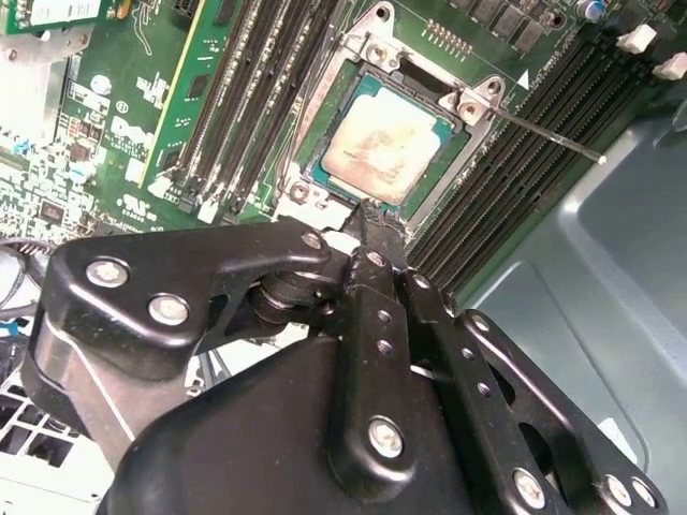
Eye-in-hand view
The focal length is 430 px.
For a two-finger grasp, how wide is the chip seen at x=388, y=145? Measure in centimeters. My estimate is 4.3 centimeters.
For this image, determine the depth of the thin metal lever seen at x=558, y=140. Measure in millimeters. It's 188 millimeters away.
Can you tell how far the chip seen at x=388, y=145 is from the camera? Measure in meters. About 0.187 meters.
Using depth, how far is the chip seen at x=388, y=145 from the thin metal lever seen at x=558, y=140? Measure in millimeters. Roughly 76 millimeters in a straight line.
